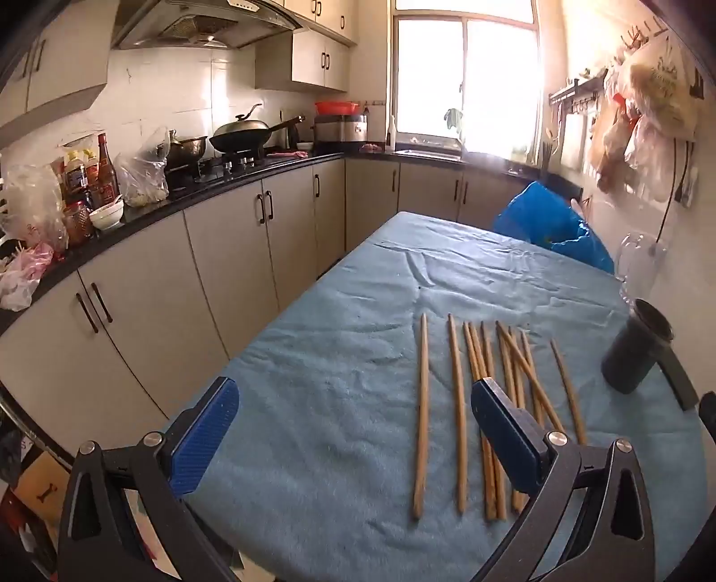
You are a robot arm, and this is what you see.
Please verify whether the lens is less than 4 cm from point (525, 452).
No

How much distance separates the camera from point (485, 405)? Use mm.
The camera is 93 mm from point (485, 405).

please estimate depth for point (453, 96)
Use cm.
The depth is 157 cm.

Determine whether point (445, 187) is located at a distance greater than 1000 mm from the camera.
Yes

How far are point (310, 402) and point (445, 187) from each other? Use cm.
It comes to 151 cm.

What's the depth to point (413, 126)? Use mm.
I'd say 1854 mm.

